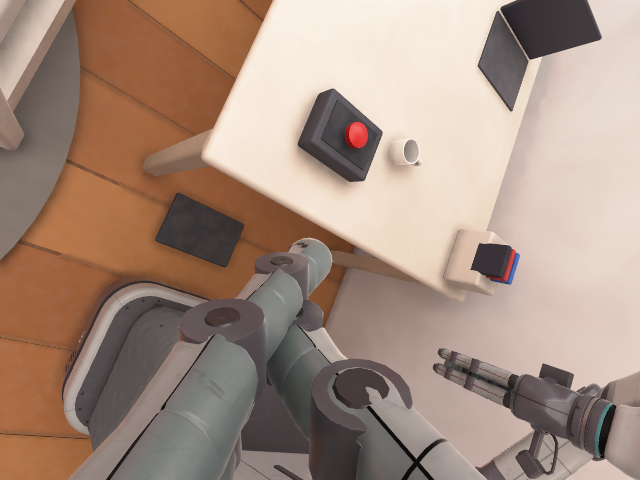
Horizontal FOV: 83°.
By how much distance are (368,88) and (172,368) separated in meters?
0.97

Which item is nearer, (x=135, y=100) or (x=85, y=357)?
(x=85, y=357)

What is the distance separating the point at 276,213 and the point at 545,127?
114.6 centimetres

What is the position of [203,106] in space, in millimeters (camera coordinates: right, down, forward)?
(-456, -522, 1420)

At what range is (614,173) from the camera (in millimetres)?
1169

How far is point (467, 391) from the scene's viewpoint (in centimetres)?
124.3

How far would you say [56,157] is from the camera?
1148mm

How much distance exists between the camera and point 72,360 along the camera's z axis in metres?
1.15

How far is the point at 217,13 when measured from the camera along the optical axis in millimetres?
1416

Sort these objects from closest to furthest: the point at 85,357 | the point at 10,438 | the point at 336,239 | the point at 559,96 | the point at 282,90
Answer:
the point at 282,90 < the point at 85,357 < the point at 10,438 < the point at 559,96 < the point at 336,239

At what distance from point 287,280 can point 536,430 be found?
474mm

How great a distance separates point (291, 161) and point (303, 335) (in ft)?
2.48

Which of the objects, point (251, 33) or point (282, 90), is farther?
point (251, 33)

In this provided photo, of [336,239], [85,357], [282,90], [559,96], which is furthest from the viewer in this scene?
[336,239]

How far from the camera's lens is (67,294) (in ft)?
4.00

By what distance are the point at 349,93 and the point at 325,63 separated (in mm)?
92

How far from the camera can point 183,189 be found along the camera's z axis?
140.7cm

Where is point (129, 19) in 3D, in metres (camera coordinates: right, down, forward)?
(-0.654, -0.757, 1.246)

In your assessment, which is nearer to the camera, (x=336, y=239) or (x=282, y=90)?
(x=282, y=90)

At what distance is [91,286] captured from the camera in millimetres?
1259

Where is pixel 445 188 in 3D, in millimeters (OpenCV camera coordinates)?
(400, -164, 1156)

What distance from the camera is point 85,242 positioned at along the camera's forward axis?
1.24 m

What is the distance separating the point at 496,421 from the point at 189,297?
3.510ft
